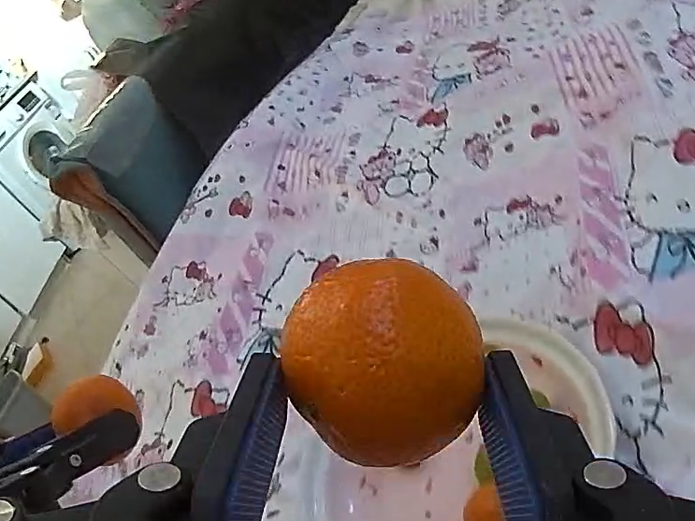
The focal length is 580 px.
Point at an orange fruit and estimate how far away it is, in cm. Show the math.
Position in the image: (382, 348)
Endpoints: (309, 422), (460, 296)
Apparent size = √((460 - 309)² + (422 - 296)²) = 197 px
Actual size ≈ 4.1 cm
Depth = focal length · actual size / apparent size = 580 · 4.1 / 197 = 12.1 cm
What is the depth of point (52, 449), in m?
0.186
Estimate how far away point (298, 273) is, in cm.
52.4
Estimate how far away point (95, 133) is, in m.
0.626
